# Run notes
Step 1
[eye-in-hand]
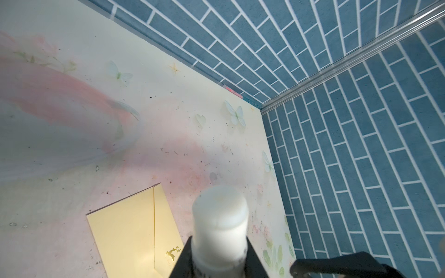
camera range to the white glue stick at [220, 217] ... 2.2in
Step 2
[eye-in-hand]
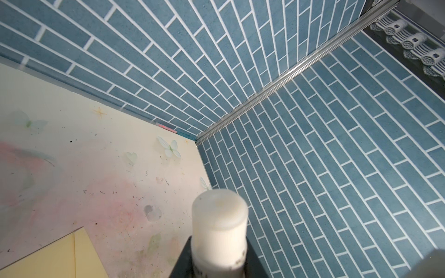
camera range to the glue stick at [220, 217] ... 2.3in
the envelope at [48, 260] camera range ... 8.9in
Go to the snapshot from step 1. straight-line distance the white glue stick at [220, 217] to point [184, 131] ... 12.8in
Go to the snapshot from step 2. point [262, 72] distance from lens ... 25.2in
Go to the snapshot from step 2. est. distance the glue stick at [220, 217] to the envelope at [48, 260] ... 12.7in
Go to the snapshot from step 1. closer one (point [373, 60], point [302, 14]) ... point [302, 14]
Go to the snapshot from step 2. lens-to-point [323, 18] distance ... 21.1in
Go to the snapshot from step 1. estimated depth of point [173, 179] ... 12.2in
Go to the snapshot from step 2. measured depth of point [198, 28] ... 16.1in
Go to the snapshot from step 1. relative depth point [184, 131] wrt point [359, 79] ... -7.0in
